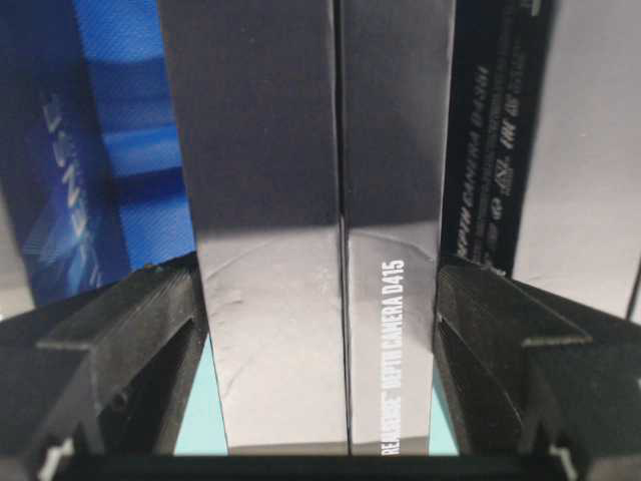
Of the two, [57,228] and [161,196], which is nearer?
[57,228]

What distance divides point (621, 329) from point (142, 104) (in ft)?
0.53

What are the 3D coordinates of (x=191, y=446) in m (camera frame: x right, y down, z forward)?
(-0.054, 0.094, 0.286)

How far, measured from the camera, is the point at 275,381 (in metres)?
0.15

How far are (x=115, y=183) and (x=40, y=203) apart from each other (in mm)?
75

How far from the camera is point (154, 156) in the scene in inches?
8.48

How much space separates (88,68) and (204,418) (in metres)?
0.16

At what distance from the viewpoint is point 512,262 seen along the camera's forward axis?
0.14 meters

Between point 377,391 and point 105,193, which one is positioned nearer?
point 377,391

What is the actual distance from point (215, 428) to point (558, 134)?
0.685 ft

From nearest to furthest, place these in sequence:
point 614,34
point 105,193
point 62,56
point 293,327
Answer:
1. point 614,34
2. point 293,327
3. point 62,56
4. point 105,193

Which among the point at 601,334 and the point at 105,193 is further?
the point at 105,193

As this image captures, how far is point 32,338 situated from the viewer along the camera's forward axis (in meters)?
0.10

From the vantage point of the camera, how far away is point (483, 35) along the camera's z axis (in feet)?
0.49

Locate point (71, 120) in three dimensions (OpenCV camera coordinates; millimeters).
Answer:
(-67, -32, 177)

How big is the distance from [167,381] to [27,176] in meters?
0.05

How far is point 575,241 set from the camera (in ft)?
0.46

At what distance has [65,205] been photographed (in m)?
0.16

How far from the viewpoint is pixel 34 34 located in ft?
0.50

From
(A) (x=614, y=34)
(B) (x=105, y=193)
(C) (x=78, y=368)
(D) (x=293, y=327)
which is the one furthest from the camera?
(B) (x=105, y=193)

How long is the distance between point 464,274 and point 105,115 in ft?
0.43

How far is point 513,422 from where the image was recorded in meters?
0.12

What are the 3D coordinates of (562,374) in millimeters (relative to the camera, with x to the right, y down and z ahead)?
(35, 19, 88)
